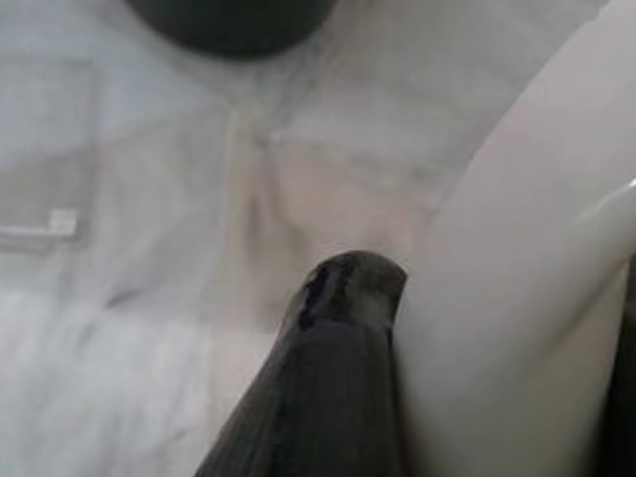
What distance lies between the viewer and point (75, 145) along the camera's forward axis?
72.1cm

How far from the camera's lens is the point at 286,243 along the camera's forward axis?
2.448 feet

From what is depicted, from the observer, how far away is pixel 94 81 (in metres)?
0.745

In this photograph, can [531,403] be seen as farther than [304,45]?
No

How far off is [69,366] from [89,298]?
6.0 centimetres

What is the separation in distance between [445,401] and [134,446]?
639 mm

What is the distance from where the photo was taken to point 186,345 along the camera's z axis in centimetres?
69.6

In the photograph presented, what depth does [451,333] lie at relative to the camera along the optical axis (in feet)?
0.205

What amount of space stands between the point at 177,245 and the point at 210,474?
66.8 cm

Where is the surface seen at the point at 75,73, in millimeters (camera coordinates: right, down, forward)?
(-224, -153, 743)

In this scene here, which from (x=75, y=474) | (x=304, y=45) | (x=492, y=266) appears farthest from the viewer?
(x=304, y=45)

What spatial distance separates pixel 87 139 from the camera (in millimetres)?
726

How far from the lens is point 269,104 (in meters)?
0.786

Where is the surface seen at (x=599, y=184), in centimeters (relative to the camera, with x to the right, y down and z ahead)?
(2.0, -0.4, 5.6)

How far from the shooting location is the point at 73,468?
0.645 metres

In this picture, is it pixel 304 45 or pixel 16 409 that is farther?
pixel 304 45

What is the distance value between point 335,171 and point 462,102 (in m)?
0.169

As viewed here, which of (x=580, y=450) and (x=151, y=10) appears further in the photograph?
(x=151, y=10)

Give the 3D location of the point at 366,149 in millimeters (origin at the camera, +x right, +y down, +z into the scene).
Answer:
(50, -89, 800)

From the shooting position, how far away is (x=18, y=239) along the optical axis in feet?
2.247

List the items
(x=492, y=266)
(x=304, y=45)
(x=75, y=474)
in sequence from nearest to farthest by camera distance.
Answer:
(x=492, y=266), (x=75, y=474), (x=304, y=45)

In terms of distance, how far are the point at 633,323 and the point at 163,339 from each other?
649 mm

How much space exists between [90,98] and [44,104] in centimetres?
4.1
